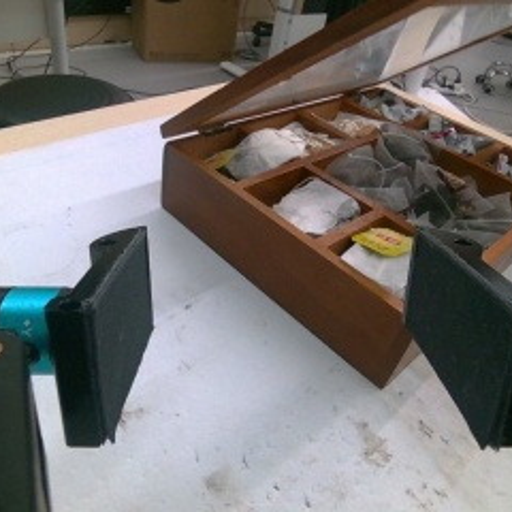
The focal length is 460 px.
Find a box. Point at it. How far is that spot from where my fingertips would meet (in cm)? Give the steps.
Where the fingertips would meet: pixel (280, 264), depth ≈ 11.2 cm
Box: pixel (184, 28), depth ≈ 241.9 cm
Forward = object depth - fingertip depth = 241.9 - 11.2 = 230.7 cm
Right of the fingertips ≈ -29.6 cm
Down from the fingertips ≈ -119.4 cm
Distance = sqrt(forward^2 + right^2 + down^2) = sqrt(230.7^2 + (-29.6)^2 + (-119.4)^2) = 261.4 cm
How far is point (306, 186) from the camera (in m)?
0.285
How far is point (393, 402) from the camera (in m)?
0.235
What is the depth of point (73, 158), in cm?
37.0
